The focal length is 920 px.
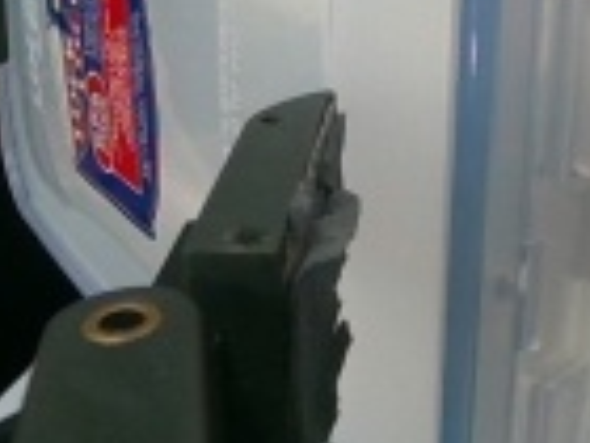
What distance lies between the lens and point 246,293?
2.96 inches

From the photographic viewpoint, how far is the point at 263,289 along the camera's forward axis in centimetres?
7.5

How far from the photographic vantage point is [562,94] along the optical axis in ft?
0.297

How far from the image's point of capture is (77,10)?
22.1 centimetres

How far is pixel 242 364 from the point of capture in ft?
0.252

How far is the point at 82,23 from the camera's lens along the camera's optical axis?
8.67 inches

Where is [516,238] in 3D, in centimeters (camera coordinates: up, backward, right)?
(-0.2, -9.5, 2.3)

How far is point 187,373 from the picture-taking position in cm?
6.5

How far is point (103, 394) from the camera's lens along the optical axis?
64 mm

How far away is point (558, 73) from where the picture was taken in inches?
3.52
